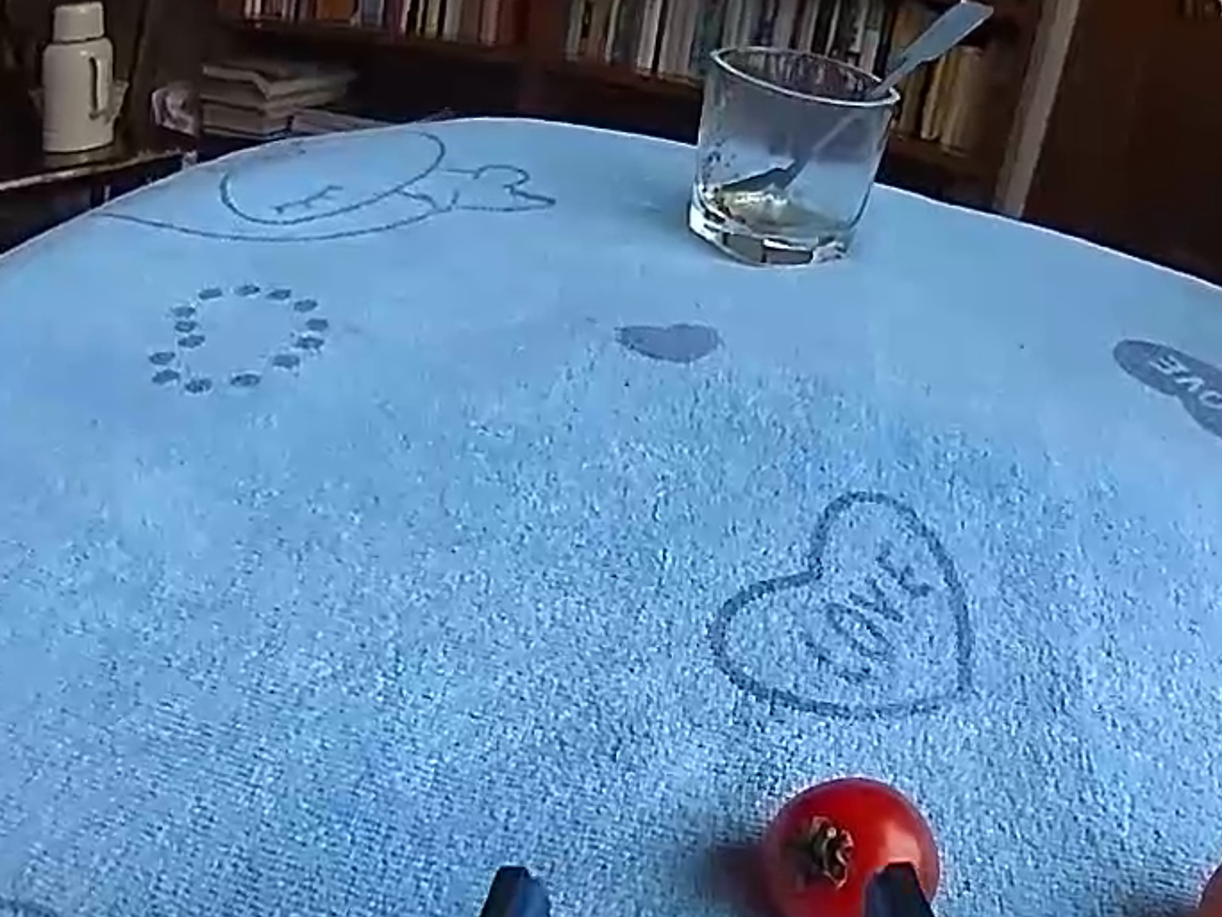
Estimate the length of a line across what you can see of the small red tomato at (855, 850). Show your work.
Physical size ≈ 2.7 cm
Edges: (771, 902), (917, 813)
Size in pixels = √((917 − 771)² + (902 − 813)²) = 171 px
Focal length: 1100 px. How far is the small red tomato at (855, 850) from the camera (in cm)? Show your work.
Distance from the camera = focal length × physical size ÷ size in pixels = 1100 × 2.7 ÷ 171 = 17.4 cm
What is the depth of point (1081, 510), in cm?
29.8
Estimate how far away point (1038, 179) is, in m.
1.732
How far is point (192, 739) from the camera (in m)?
0.180
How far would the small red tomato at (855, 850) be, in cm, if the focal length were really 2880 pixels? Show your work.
Distance from the camera = focal length × physical size ÷ size in pixels = 2880 × 2.7 ÷ 171 = 45.5 cm
